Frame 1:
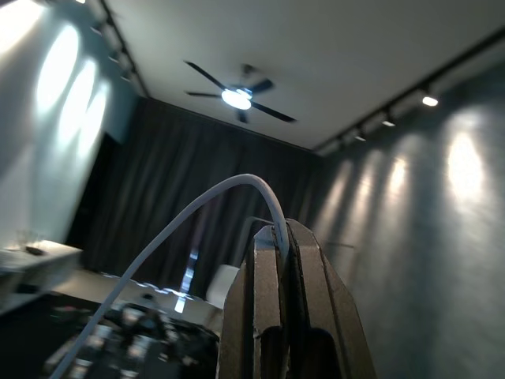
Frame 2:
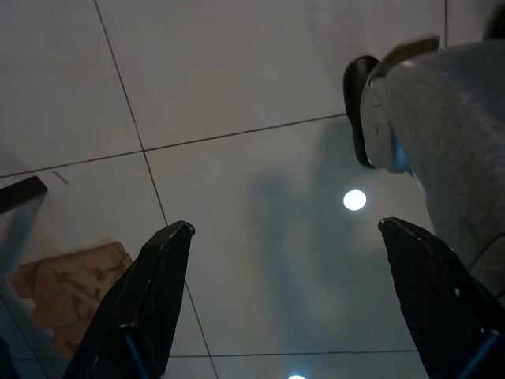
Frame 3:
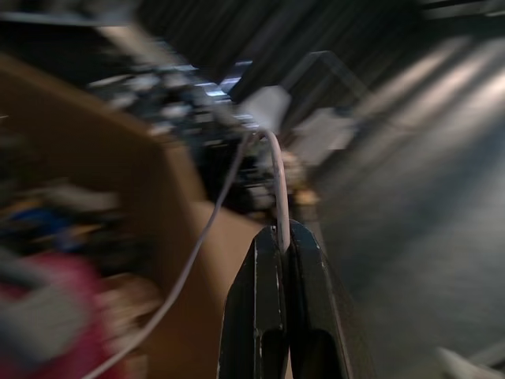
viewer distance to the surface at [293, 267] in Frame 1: 8 centimetres
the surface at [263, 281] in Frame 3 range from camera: 7 centimetres
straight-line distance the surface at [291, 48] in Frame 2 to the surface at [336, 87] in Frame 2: 10 centimetres
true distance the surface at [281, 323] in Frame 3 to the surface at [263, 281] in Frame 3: 1 centimetre
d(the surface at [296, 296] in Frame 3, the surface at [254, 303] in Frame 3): 1 centimetre
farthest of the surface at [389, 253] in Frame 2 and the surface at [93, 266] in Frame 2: the surface at [93, 266] in Frame 2
